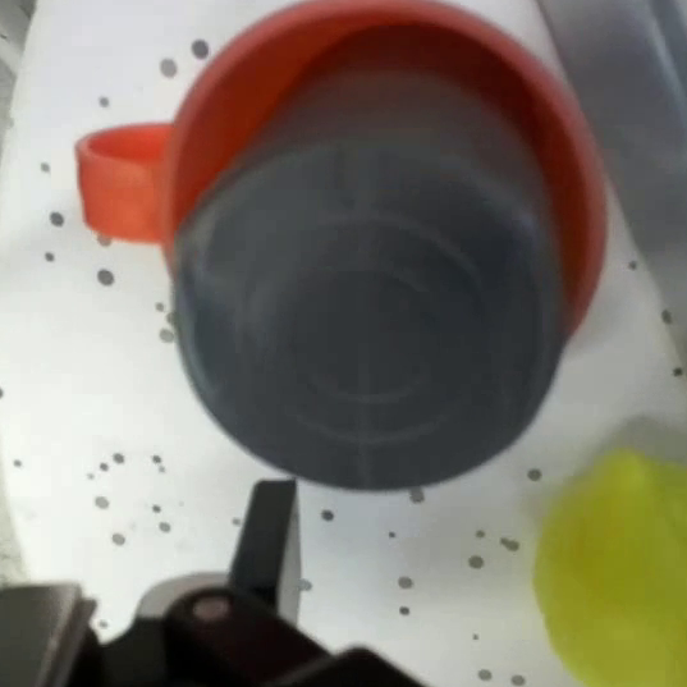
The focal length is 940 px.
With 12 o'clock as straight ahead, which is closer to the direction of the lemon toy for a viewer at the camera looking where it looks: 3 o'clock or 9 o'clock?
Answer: 3 o'clock.
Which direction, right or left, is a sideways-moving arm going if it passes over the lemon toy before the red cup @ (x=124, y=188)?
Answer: Left.
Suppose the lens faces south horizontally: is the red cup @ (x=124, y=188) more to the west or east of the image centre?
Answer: East.
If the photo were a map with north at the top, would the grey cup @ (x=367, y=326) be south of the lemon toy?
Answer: No.
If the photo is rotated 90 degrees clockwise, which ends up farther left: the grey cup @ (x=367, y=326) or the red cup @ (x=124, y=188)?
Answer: The grey cup.
